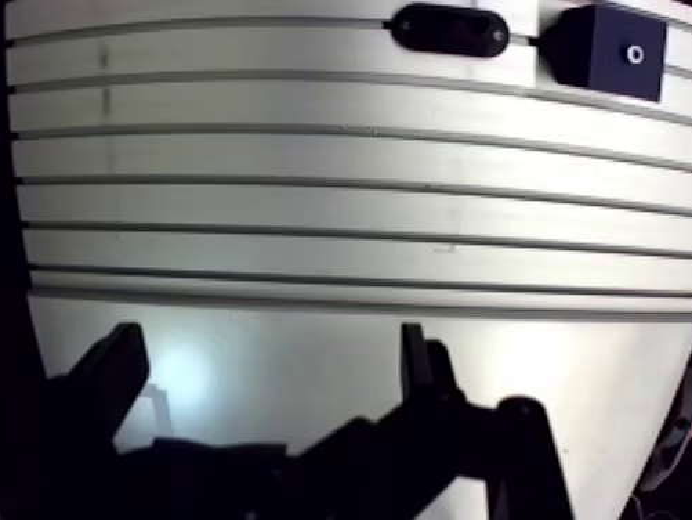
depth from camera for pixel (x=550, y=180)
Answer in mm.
Around 488 mm.
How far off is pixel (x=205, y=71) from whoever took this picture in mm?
Depth: 455 mm.
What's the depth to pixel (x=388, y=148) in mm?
481 mm, roughly.
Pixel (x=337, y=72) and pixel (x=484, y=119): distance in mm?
The distance is about 141 mm.
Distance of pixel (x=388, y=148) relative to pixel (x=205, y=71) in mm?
Somewhere around 186 mm.
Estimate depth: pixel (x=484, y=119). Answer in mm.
Somewhere near 468 mm.
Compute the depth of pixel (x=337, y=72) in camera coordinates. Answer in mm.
Roughly 455 mm.
